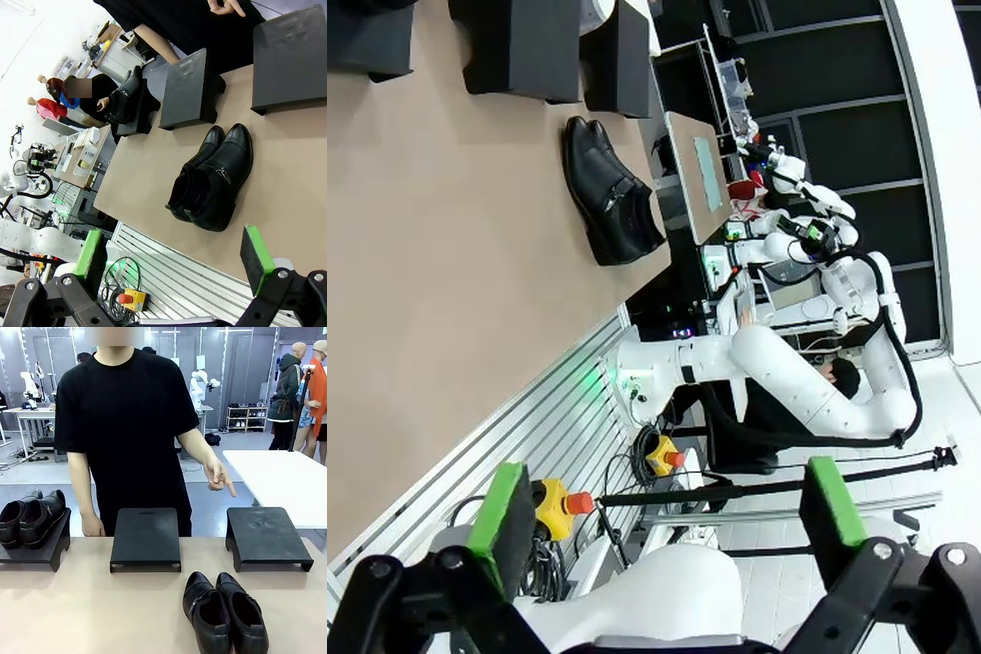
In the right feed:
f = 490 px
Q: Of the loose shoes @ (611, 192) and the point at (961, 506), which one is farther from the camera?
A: the point at (961, 506)
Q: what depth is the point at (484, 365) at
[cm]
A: 53.9 cm
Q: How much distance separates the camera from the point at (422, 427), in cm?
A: 43.0 cm
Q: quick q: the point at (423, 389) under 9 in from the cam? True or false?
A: false
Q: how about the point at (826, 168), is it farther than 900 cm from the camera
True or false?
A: false
